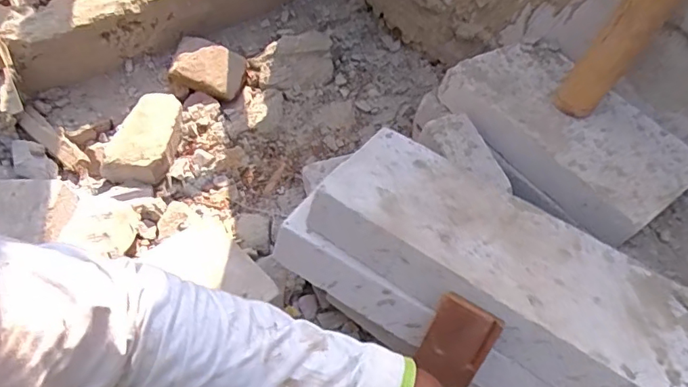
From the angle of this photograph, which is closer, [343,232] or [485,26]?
[343,232]

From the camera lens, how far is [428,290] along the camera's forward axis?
68.0cm

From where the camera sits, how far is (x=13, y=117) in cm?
97.6

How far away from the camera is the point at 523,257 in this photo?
0.70 metres

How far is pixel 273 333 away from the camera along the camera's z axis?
0.37 m

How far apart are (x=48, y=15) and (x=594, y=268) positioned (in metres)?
1.09

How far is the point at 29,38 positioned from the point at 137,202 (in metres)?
0.42

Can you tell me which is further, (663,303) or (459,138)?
(459,138)

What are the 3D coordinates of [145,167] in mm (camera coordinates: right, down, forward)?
(-392, -51, 989)

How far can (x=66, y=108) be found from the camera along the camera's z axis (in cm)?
108.0

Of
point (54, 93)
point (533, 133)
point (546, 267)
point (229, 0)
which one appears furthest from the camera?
point (229, 0)

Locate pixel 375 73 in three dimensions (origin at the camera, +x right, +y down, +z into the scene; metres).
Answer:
(0.071, -0.293, 1.301)

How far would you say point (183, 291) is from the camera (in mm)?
372

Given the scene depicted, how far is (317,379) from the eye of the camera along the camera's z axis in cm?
37.0

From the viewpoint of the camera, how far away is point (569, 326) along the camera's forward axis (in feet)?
2.08

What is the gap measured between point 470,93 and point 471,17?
0.29 m

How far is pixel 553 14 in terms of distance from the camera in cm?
102.7

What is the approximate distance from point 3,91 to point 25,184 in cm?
23.4

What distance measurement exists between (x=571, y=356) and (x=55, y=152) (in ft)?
3.19

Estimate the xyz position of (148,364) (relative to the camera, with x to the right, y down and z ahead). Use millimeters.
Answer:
(-137, 120, 352)

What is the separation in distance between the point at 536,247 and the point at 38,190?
76.2cm

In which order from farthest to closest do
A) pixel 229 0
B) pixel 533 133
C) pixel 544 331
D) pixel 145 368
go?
pixel 229 0 → pixel 533 133 → pixel 544 331 → pixel 145 368

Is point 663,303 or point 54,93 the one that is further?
point 54,93
